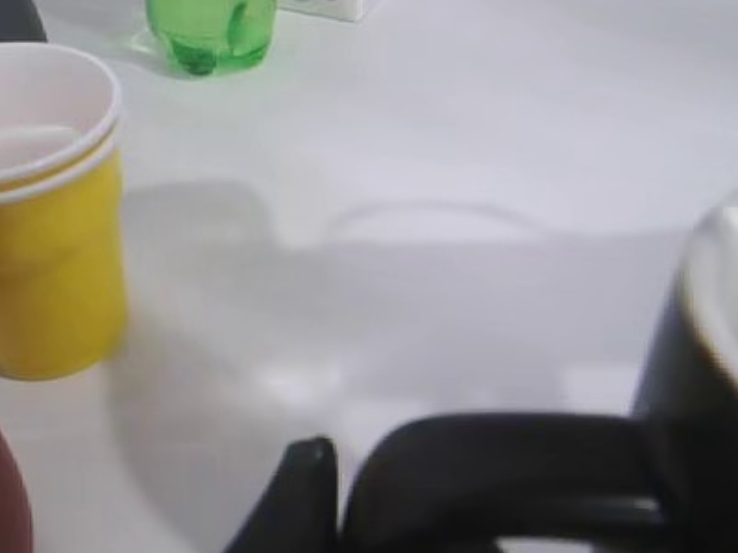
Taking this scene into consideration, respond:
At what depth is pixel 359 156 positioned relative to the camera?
37.1 cm

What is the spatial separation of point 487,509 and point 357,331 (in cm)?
21.0

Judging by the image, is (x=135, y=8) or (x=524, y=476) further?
(x=135, y=8)

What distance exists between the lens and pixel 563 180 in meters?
0.36

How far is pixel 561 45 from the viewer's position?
1.447ft

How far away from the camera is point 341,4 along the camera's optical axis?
45.9 centimetres

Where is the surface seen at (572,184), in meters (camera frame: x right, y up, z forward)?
(0.078, 0.036, 0.354)

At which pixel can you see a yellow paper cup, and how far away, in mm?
[6, 211], 227 mm

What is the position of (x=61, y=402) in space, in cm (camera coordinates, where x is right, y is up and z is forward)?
(-9.2, -3.8, 27.2)

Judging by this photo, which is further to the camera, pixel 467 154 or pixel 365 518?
pixel 467 154

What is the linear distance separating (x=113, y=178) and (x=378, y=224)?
0.12 meters

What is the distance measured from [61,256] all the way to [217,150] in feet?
0.45

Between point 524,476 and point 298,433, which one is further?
point 298,433

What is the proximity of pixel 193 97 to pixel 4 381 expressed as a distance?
0.578 feet

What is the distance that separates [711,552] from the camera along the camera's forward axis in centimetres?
8.1

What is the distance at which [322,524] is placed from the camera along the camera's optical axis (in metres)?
0.09

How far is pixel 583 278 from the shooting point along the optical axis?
1.025 ft

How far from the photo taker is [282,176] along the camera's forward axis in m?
0.36
